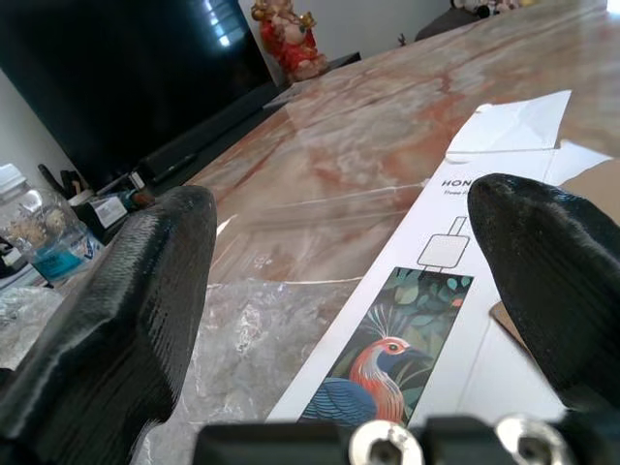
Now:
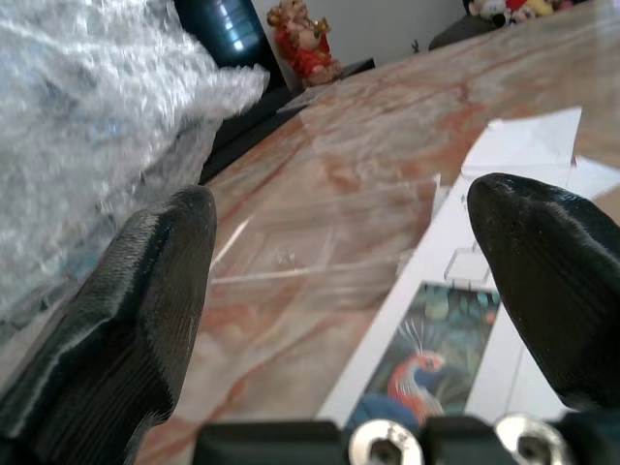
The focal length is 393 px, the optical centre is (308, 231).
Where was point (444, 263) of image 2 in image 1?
[419, 249]
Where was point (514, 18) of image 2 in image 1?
[498, 10]
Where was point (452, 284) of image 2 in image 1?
[424, 269]
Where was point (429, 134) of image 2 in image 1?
[411, 124]
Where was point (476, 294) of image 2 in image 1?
[446, 279]
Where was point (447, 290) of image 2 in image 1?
[418, 274]
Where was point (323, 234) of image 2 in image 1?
[302, 227]
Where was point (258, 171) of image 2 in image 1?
[240, 166]
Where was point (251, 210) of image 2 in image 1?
[234, 206]
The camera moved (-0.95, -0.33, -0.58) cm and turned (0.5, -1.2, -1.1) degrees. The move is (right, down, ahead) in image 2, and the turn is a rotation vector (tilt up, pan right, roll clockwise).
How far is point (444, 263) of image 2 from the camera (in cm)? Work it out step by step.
In image 1: (419, 249)
Lens distortion: small
With the camera's turn undone = (419, 249) rotated by (-0.5, 1.2, 1.1) degrees = (428, 255)
Disparity in x = 428 - 444 = -16 px
Pixels from centre = 428 - 308 = 120 px
Depth = (focal length * move right - pixels from centre * move ahead) / disparity = (393 * (-0.95) - 120 * (-0.58)) / (-16) = (-373.35 - (-69.6)) / (-16) = -303.75 / (-16) = 19.0 cm
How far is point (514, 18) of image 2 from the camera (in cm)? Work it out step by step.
In image 1: (498, 10)
Lens distortion: small
With the camera's turn undone = (498, 10) rotated by (-0.5, 1.2, 1.1) degrees = (512, 16)
Disparity in x = 512 - 514 = -2 px, too small to triangulate
Depth ~ 131.4 cm
